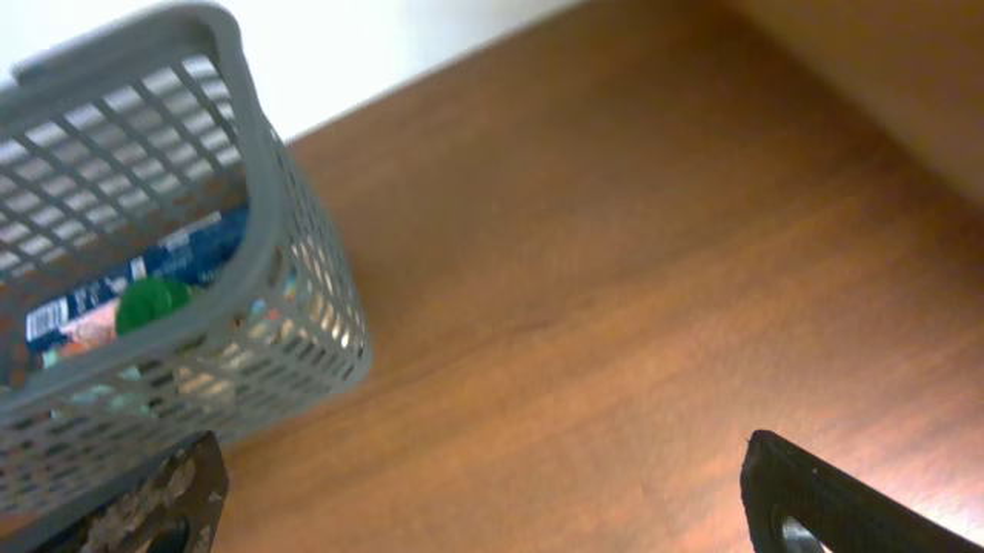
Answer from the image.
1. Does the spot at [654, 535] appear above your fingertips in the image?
No.
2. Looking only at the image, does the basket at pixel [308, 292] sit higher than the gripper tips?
Yes.
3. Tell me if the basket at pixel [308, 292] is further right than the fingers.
No
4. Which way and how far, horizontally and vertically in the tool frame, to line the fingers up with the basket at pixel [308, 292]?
The in-plane displacement from the gripper axis to the basket at pixel [308, 292] amounts to 130 mm to the left and 88 mm down.
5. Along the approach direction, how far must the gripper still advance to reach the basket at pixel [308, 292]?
The basket at pixel [308, 292] lies ahead of the gripper tips, along the gripper axis, by 246 mm.
